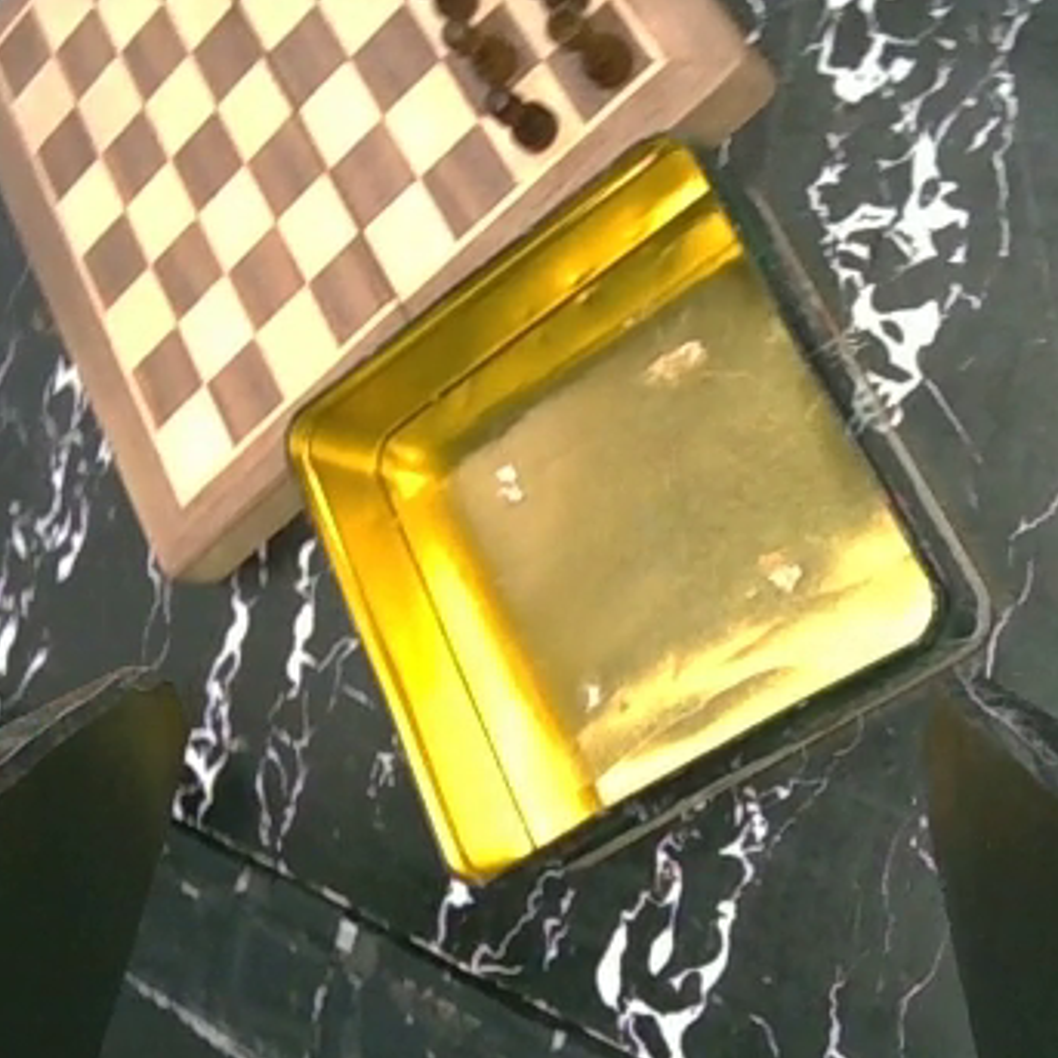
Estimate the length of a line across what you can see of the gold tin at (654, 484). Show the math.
Physical size ≈ 17.4 cm
Edges: (365, 643), (849, 377)
Size in pixels = √((849 − 365)² + (643 − 377)²) = 552 px
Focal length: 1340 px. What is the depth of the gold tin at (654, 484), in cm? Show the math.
Depth = focal length × physical size / size in pixels = 1340 × 17.4 / 552 = 42.2 cm
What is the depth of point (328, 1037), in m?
0.485
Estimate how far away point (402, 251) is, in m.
0.466
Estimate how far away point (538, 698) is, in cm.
45.1
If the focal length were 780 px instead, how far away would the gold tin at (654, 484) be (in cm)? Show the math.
Depth = focal length × physical size / size in pixels = 780 × 17.4 / 552 = 24.6 cm
